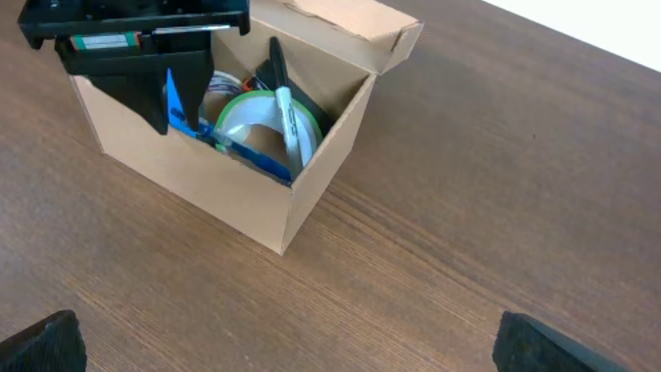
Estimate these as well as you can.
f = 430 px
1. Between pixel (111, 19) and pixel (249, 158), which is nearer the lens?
Pixel (111, 19)
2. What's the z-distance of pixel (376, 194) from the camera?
0.408 metres
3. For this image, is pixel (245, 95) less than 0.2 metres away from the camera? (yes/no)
No
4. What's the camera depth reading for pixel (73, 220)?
0.342 metres
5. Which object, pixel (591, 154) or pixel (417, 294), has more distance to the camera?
Pixel (591, 154)
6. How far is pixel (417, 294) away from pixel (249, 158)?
0.175 metres
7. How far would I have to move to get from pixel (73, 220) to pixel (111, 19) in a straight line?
0.221 metres
